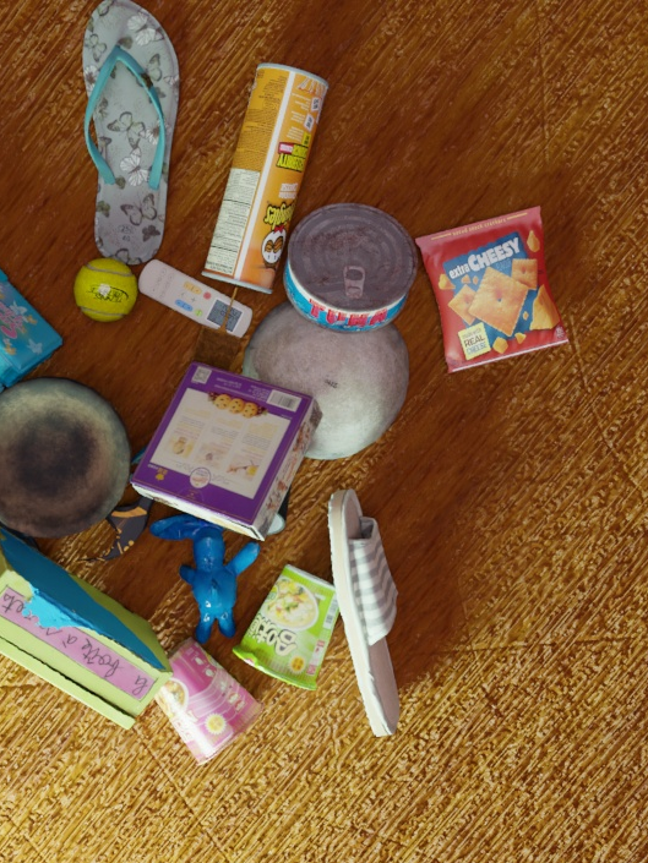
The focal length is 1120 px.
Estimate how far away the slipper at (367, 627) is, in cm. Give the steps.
Edge pixels: (338, 491), (395, 729)
Actual span across the view ≈ 25.7 cm
Span in pixels = √((395 - 338)² + (729 - 491)²) = 245 px
Distance from the camera = focal length × actual span / span in pixels = 1120 × 25.7 / 245 = 117.5 cm
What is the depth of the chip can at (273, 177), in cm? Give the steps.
Edge pixels: (296, 67), (238, 286)
Actual span across the view ≈ 23.0 cm
Span in pixels = √((296 - 238)² + (286 - 67)²) = 227 px
Distance from the camera = focal length × actual span / span in pixels = 1120 × 23.0 / 227 = 113.5 cm
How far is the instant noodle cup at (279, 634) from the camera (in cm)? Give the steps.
Edge pixels: (320, 578), (270, 676)
Actual span across the view ≈ 11.7 cm
Span in pixels = √((320 - 270)² + (676 - 578)²) = 110 px
Distance from the camera = focal length × actual span / span in pixels = 1120 × 11.7 / 110 = 119.1 cm
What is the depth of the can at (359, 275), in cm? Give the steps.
Edge pixels: (284, 266), (417, 266)
Actual span across the view ≈ 13.4 cm
Span in pixels = 417 - 284 = 133 px
Distance from the camera = focal length × actual span / span in pixels = 1120 × 13.4 / 133 = 112.8 cm
